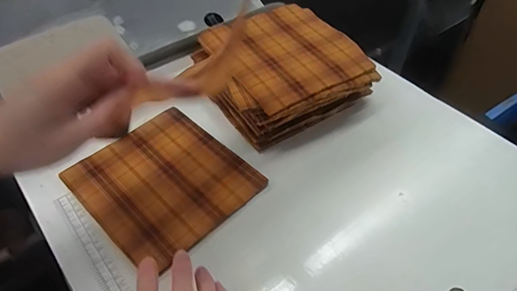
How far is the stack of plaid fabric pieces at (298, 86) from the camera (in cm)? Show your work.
Endpoints: (213, 101), (346, 35)
Real size ≈ 20.8 cm
Apparent size = √((346 - 213)² + (101 - 35)²) = 148 px
Focal length ≈ 400 px
Depth = focal length × real size / apparent size = 400 × 20.8 / 148 = 56.2 cm
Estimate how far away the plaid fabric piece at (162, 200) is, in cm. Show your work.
Endpoints: (103, 230), (214, 137)
Real size ≈ 17.2 cm
Apparent size = √((214 - 103)² + (230 - 137)²) = 145 px
Depth = focal length × real size / apparent size = 400 × 17.2 / 145 = 47.4 cm
